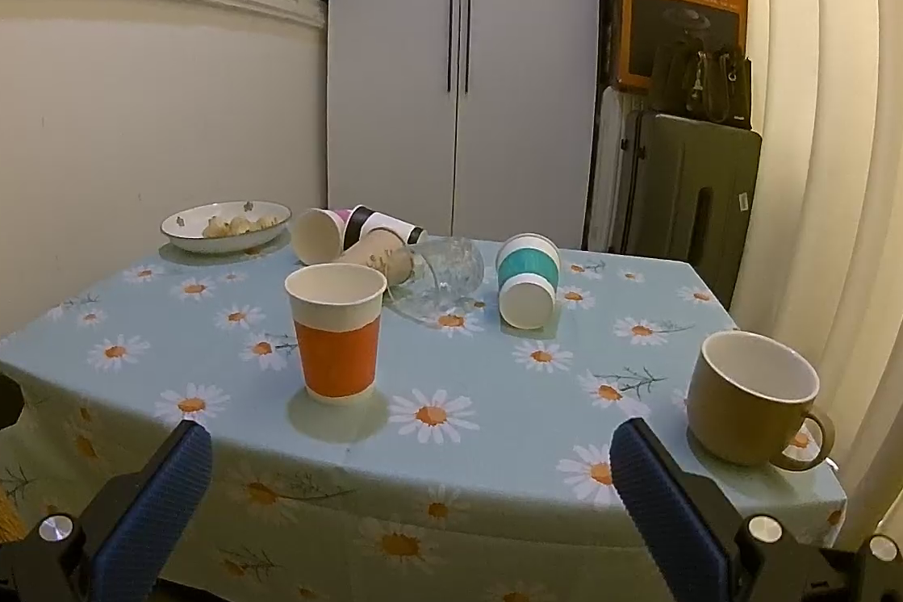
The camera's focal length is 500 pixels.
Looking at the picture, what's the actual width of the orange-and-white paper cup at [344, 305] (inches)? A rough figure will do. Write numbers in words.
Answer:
two inches
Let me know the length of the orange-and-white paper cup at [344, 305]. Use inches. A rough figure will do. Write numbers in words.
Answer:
four inches
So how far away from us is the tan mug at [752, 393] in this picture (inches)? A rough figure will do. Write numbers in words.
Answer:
ten inches
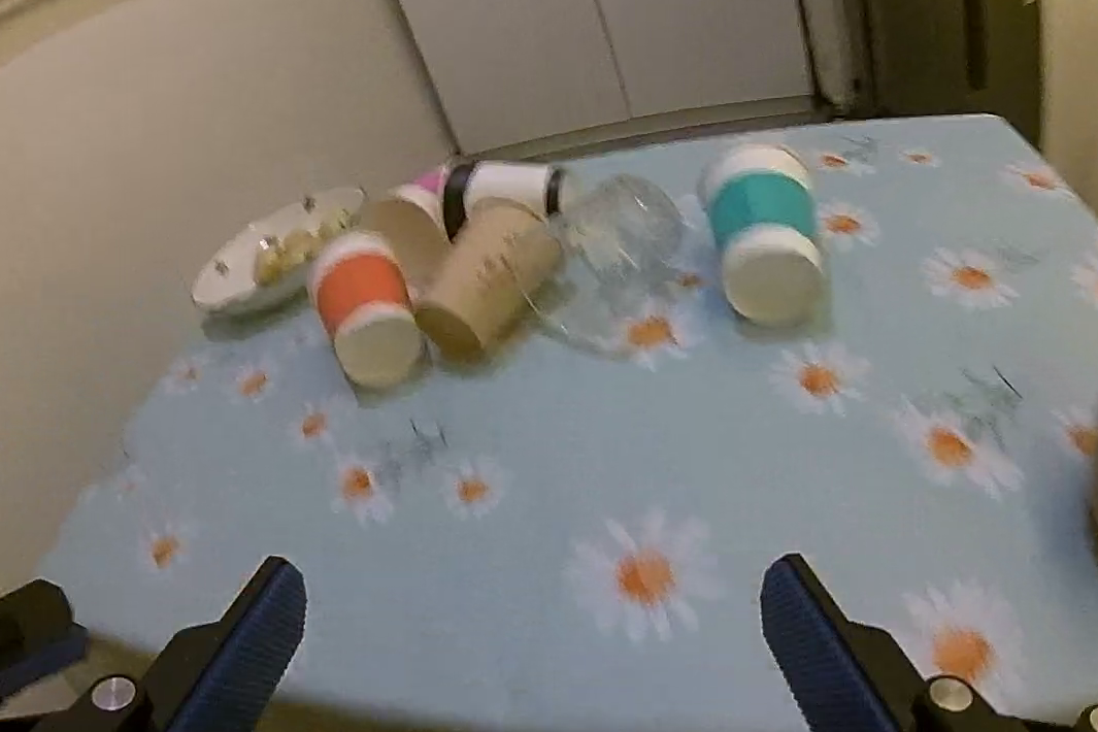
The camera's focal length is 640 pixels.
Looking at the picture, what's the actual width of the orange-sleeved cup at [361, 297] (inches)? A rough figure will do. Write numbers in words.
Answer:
two inches
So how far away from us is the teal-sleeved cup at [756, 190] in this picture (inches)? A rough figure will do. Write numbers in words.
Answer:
thirteen inches
